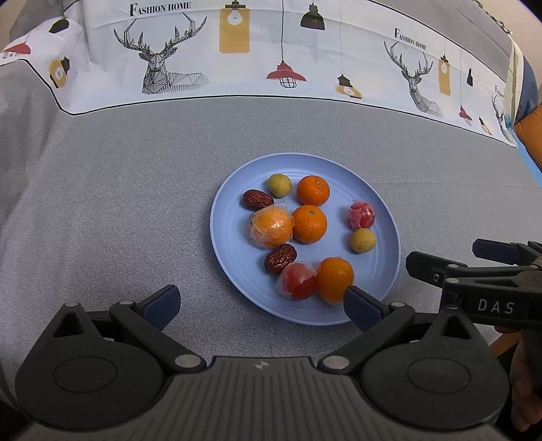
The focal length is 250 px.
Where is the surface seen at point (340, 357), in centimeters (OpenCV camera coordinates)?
(2.1, 3.7, 6.1)

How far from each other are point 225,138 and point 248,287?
0.214 m

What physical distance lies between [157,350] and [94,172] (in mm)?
302

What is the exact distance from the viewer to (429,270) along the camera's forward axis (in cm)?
14.8

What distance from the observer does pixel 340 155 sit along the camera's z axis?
13.74 inches

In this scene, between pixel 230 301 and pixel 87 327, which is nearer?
pixel 87 327

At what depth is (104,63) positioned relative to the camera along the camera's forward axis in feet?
1.197

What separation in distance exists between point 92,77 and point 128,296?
0.465 meters

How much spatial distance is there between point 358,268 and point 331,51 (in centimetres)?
47.7

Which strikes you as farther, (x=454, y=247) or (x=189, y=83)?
(x=189, y=83)

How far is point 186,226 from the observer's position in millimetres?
252

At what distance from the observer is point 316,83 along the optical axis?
1.481 feet

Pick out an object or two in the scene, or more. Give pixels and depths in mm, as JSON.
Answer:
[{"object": "wrapped red fruit", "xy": [296, 281], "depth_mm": 209}, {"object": "blue plate", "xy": [386, 238], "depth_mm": 261}]

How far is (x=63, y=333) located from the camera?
6.4 cm

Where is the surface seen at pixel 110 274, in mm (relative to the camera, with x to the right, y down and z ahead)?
(-149, 47, 209)

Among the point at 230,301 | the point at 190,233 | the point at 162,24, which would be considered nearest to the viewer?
the point at 230,301

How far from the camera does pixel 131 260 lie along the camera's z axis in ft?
0.726

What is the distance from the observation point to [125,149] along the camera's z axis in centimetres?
29.9
